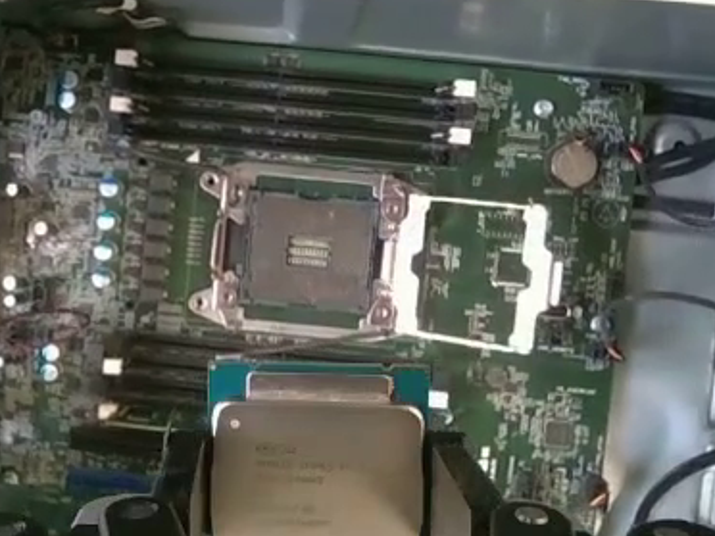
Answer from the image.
* **the cpu seen at (312,494) distance from viewpoint:** 0.157 m
* **pixel (448,175) distance from viewpoint:** 0.349 m
* **pixel (496,206) distance from viewpoint:** 0.351 m
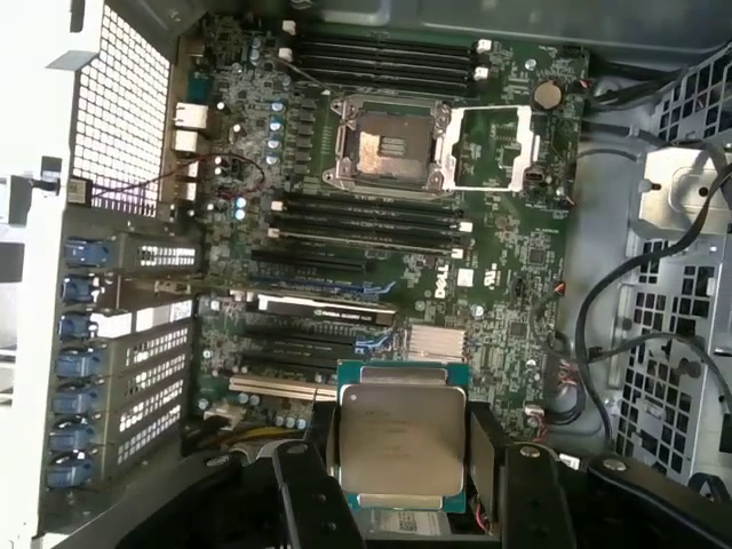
* **the cpu seen at (400,438) distance from viewpoint:** 0.155 m
* **pixel (339,301) distance from viewpoint:** 0.288 m
* **pixel (558,143) distance from viewpoint:** 0.348 m
